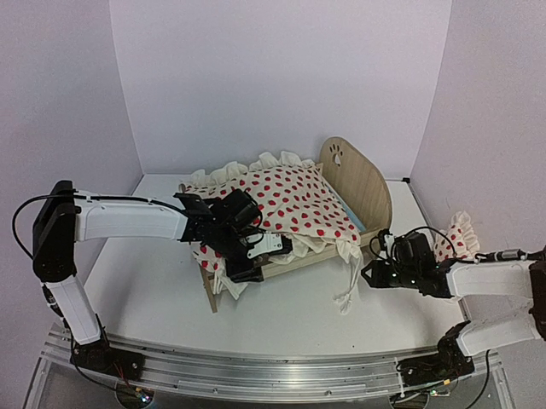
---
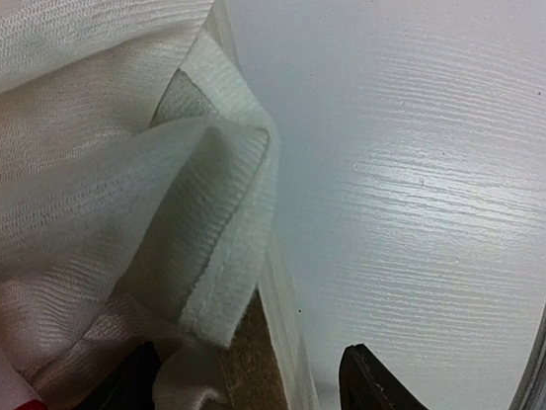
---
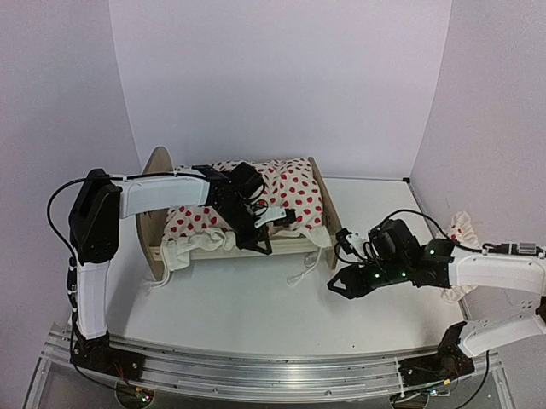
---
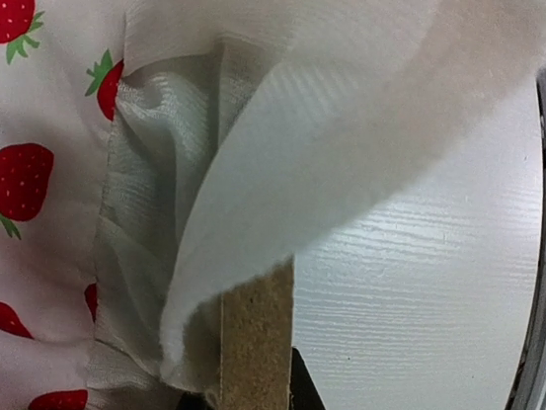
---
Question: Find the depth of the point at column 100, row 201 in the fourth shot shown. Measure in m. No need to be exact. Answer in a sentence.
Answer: The point at column 100, row 201 in the fourth shot shown has a depth from the camera of 0.24 m.

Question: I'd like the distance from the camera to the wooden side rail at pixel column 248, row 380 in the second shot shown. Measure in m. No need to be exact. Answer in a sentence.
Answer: The z-distance from the camera to the wooden side rail at pixel column 248, row 380 in the second shot shown is 0.06 m.

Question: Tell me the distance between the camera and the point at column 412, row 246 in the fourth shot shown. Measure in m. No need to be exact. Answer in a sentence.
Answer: Relative to the camera, the point at column 412, row 246 in the fourth shot shown sits at a depth of 0.20 m.

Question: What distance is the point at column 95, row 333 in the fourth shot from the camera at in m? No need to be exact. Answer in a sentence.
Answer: From the lens, the point at column 95, row 333 in the fourth shot is about 0.23 m away.

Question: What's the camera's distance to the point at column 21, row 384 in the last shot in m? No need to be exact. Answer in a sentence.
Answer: The camera sees the point at column 21, row 384 in the last shot at a depth of 0.19 m.

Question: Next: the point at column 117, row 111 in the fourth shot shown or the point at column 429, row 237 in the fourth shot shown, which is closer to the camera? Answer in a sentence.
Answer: Of the point at column 429, row 237 in the fourth shot shown and the point at column 117, row 111 in the fourth shot shown, the one nearer the lens is the point at column 429, row 237 in the fourth shot shown.

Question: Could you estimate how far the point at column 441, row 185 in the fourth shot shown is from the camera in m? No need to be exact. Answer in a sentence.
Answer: The point at column 441, row 185 in the fourth shot shown sits 0.21 m from the camera.

